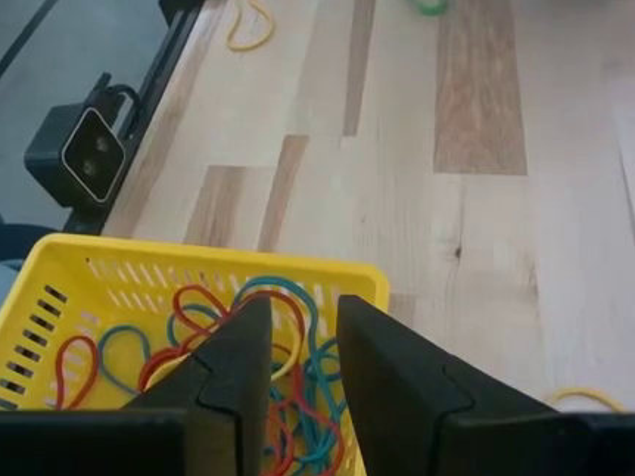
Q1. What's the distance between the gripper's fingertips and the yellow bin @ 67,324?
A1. around 0.151m

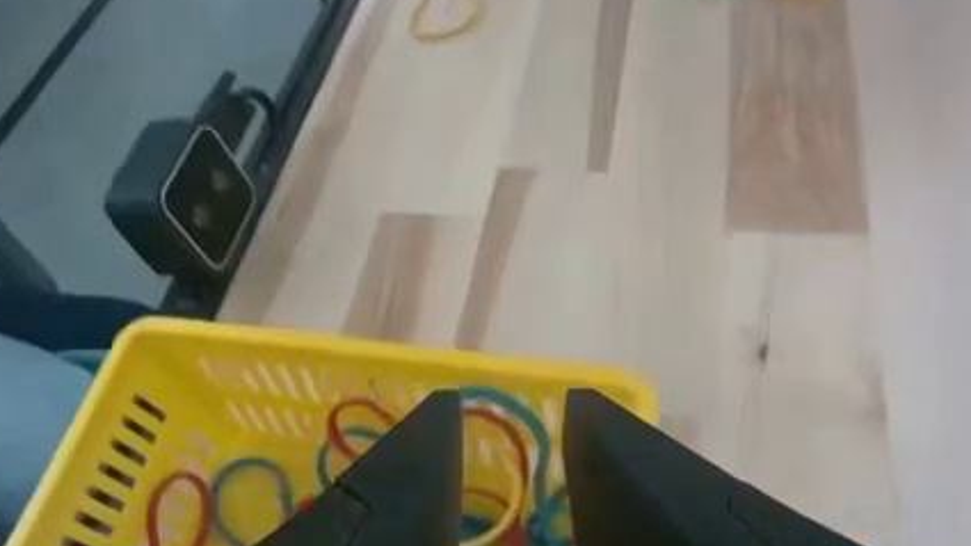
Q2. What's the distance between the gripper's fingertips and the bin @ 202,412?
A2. around 0.154m

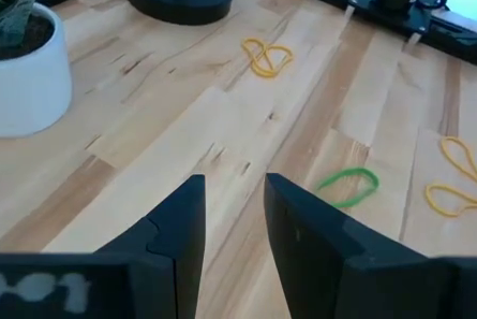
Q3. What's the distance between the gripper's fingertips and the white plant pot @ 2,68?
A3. around 0.210m

